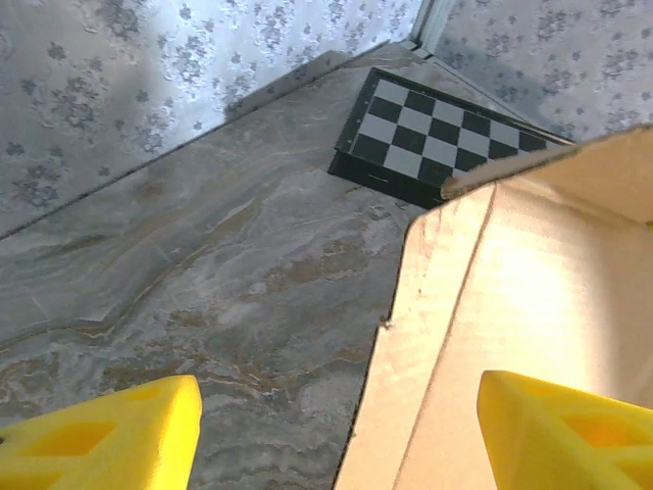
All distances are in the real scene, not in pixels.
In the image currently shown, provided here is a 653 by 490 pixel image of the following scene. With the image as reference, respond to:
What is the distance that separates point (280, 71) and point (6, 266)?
1.206 ft

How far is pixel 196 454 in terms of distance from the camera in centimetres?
29.8

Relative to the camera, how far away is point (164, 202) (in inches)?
16.36

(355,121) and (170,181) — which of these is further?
(355,121)

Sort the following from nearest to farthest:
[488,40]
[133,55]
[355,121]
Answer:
[133,55] → [355,121] → [488,40]

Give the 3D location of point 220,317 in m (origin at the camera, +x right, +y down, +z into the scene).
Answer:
(-0.099, 0.065, 0.360)

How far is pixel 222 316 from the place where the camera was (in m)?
0.361

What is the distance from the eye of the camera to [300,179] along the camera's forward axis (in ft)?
1.539

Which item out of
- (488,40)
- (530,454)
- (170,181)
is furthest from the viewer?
(488,40)

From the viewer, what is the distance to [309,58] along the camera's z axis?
54.6 cm

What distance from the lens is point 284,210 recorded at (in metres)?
0.440

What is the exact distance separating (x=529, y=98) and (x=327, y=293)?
54.6 centimetres

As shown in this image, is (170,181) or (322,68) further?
(322,68)

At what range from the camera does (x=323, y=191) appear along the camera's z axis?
1.529ft

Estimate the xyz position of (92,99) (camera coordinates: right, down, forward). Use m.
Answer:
(-0.208, -0.127, 0.344)

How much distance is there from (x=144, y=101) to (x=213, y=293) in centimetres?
19.9

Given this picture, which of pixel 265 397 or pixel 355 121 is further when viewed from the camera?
pixel 355 121

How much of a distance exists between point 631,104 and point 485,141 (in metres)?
0.278

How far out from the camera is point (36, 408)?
0.295m

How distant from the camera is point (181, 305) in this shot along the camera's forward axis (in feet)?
1.178

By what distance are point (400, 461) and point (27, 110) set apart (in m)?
0.360

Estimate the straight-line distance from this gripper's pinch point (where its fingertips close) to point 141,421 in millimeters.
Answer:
42

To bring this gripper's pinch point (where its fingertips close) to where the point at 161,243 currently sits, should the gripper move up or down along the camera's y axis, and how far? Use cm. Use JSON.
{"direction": "up", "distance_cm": 3.7}

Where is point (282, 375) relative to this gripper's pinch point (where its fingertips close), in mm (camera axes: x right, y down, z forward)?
(-44, 76, 250)

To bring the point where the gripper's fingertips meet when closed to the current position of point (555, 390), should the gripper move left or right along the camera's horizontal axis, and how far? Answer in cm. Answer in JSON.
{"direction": "right", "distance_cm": 4.2}

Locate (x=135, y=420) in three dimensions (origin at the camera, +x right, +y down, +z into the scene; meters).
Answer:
(-0.034, 0.030, 0.069)

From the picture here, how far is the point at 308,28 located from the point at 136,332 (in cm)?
40.9
